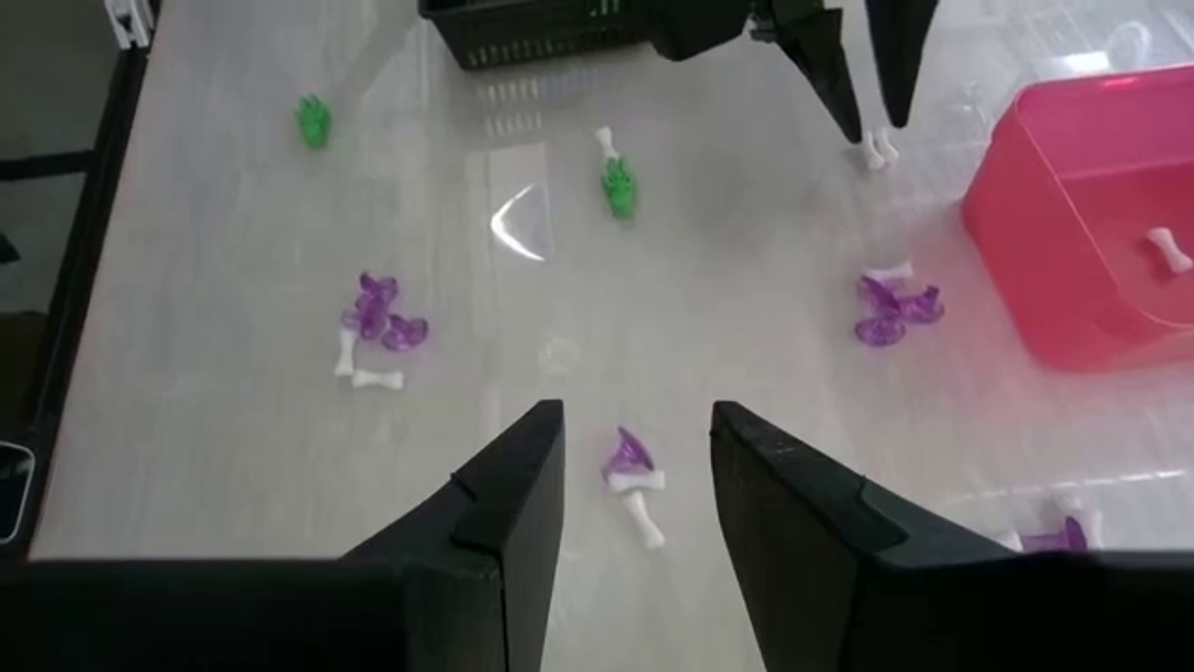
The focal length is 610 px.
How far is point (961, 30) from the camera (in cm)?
38.7
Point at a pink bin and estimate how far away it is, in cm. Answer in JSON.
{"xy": [1084, 180], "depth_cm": 32.9}
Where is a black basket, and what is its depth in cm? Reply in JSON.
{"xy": [499, 30], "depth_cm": 35.8}
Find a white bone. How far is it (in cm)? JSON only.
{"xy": [637, 504], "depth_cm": 26.4}
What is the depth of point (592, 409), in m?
0.29
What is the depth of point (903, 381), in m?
0.29
